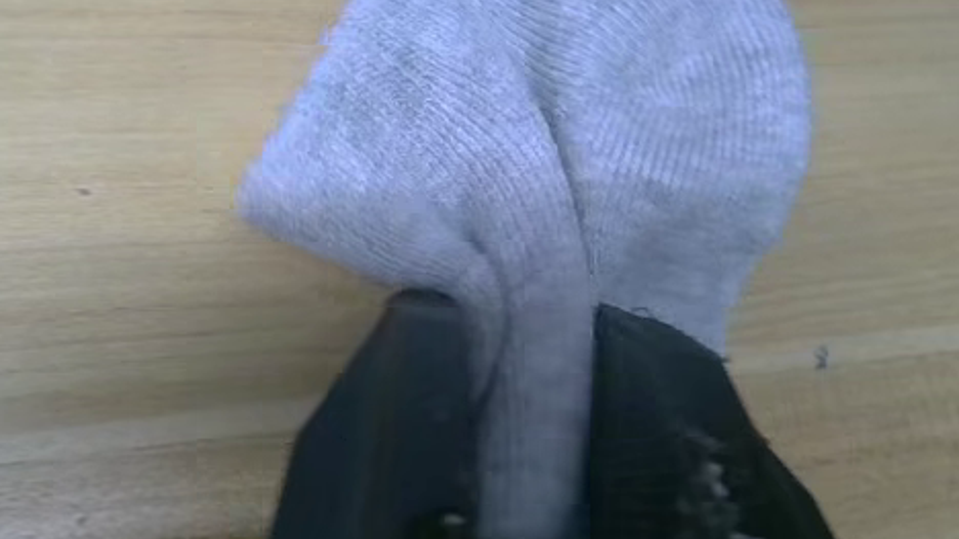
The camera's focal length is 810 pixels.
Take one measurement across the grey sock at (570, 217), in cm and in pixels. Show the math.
Physical span: about 6.4 cm
Endpoints: (306, 80), (733, 302)
Span in pixels = sqrt((733 - 306)^2 + (302 - 80)^2) = 481 px
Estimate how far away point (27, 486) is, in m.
0.10
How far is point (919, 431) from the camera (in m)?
0.13
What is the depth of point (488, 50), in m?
0.10
